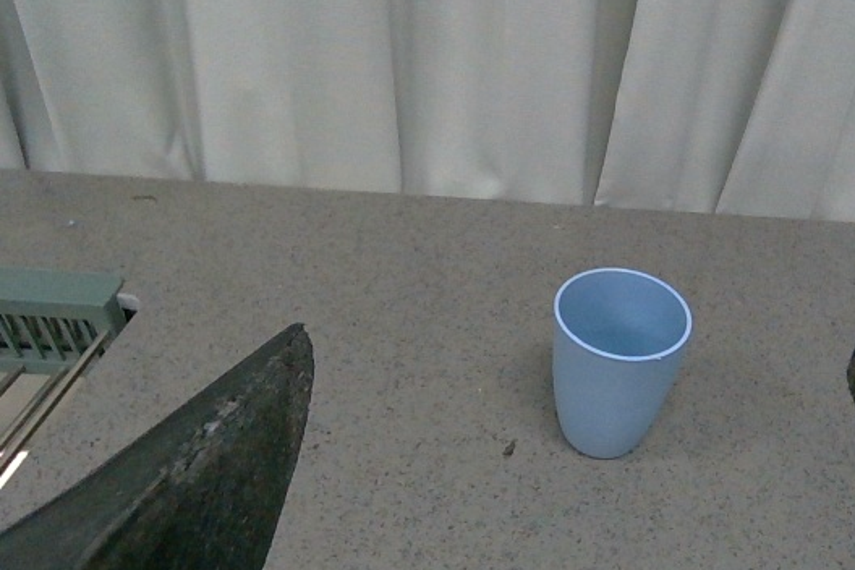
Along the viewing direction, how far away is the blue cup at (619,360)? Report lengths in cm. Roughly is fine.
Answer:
~34 cm
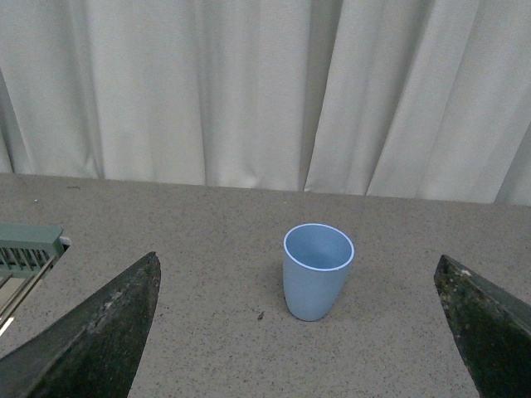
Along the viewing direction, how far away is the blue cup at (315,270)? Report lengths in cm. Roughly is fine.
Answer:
~34 cm
